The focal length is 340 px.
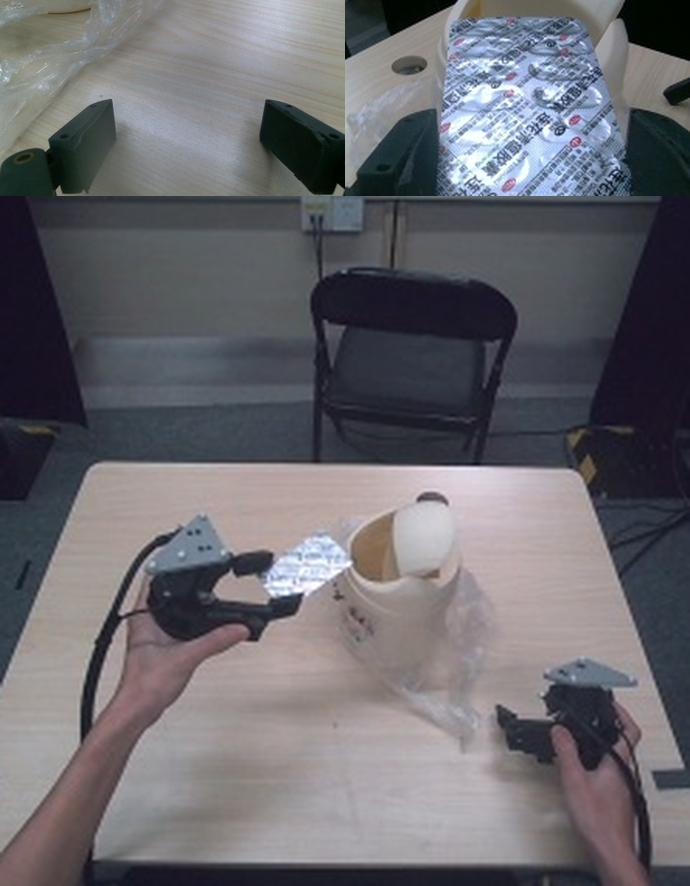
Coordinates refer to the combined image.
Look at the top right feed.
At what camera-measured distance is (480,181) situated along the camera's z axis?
92 millimetres

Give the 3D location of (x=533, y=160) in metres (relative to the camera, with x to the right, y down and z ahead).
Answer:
(0.005, 0.018, 0.097)

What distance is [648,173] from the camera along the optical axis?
0.087 m

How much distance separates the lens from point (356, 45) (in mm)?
1791

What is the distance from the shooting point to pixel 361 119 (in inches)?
12.52

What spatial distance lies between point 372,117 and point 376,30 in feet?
5.894

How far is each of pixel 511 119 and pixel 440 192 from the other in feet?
0.106

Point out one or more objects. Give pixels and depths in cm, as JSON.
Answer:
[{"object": "foil blister pack", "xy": [529, 112], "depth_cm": 11.1}]

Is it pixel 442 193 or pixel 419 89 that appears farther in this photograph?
pixel 419 89

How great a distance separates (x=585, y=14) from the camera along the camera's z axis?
0.199 metres

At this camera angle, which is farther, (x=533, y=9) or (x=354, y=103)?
(x=354, y=103)

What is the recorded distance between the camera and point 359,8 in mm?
2128

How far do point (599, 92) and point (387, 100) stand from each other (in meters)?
0.265

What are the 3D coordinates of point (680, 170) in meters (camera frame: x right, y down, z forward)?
(0.035, 0.016, 0.074)

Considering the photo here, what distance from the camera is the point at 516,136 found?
102mm

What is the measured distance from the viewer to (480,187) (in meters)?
0.091

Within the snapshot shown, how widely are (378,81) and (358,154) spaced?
0.151 meters

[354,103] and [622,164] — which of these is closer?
[622,164]
